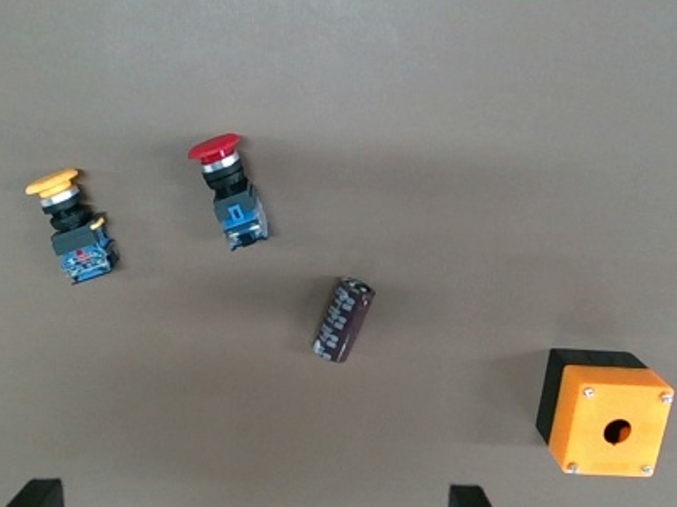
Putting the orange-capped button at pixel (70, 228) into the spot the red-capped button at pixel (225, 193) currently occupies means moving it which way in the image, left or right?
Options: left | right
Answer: right
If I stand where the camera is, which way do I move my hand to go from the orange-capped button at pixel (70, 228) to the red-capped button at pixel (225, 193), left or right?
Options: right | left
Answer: right
